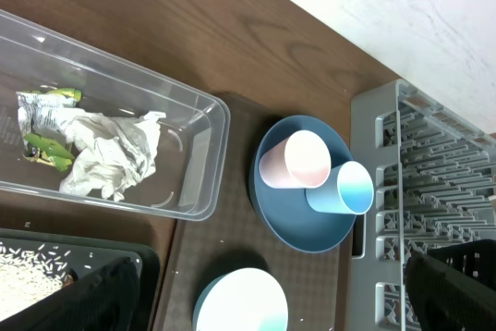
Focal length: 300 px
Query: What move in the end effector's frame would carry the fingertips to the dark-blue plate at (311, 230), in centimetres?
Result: Move the gripper 6.6cm to the right, 22.6cm down and 30.6cm forward.
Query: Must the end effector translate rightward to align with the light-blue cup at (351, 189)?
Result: Yes.
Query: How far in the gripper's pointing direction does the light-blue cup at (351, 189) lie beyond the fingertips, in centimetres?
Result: About 32.8cm, forward only.
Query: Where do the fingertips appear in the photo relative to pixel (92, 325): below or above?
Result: In the photo, the fingertips are above pixel (92, 325).
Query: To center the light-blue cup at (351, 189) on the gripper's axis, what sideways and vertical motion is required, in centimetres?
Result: To line the gripper up with the light-blue cup at (351, 189) in its own frame, it should move 12.5cm to the right and 16.4cm down.
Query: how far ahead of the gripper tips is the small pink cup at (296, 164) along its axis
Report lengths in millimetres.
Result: 276mm more.
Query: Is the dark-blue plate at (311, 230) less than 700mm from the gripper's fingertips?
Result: Yes.
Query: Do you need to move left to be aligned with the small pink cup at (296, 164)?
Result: No.
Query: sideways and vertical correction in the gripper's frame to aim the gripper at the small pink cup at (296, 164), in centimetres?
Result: In the tool frame, pointing the fingers straight at the small pink cup at (296, 164) calls for a shift of 3.4cm to the right and 9.6cm down.
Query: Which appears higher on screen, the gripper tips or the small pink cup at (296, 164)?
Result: In the 2D image, the small pink cup at (296, 164) appears higher than the gripper tips.
